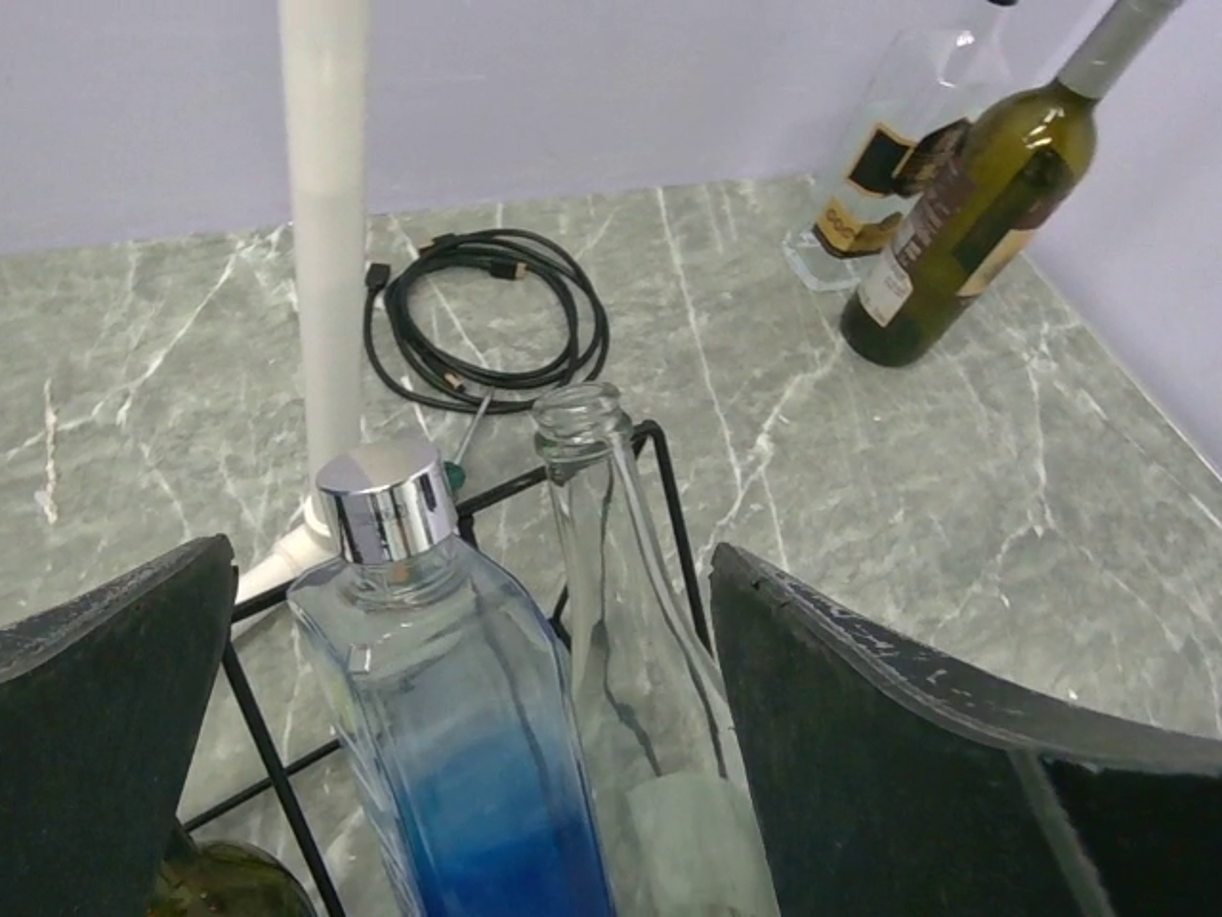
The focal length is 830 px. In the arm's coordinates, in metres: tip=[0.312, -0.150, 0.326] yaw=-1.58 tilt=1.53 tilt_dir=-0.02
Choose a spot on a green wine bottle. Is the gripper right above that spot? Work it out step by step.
Green wine bottle: pixel (222, 879)
Where the gripper would land: (423, 719)
Gap right in the picture: about -0.050 m
Gap up in the picture: about -0.031 m
Picture right, in the arm's axes = (cos(yaw), sin(yaw)) = (cos(-1.58), sin(-1.58)) = (-0.009, -1.000)
Picture up, in the arm's axes = (-sin(yaw), cos(yaw)) = (1.000, -0.009)
Move = gap right * picture right + gap up * picture up = -0.050 * (-0.009, -1.000) + (-0.031) * (1.000, -0.009) = (-0.031, 0.050) m
New position = tip + move = (0.312, -0.150) + (-0.031, 0.050) = (0.281, -0.100) m
Length of the move = sqrt((-0.031)^2 + 0.050^2) = 0.059 m
Lined up (within 0.02 m)? 0.059 >= 0.02, so no
